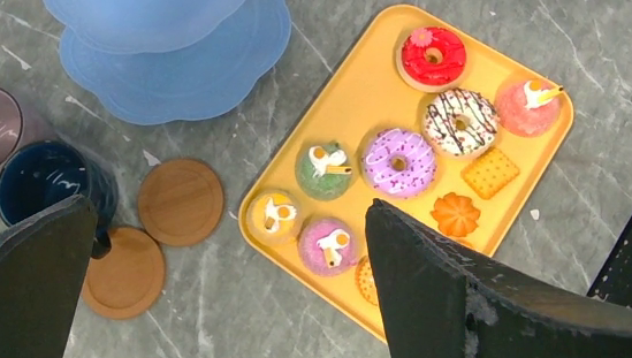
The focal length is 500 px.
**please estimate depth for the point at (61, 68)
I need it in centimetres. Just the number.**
52.7

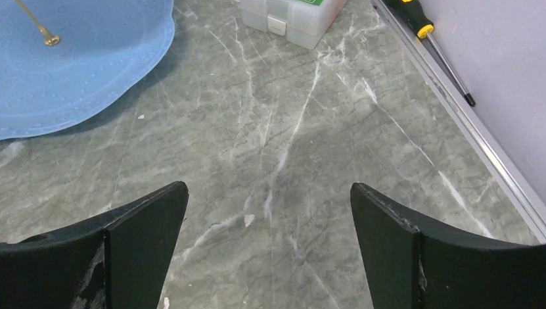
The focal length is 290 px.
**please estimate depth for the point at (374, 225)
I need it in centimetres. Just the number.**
11.1

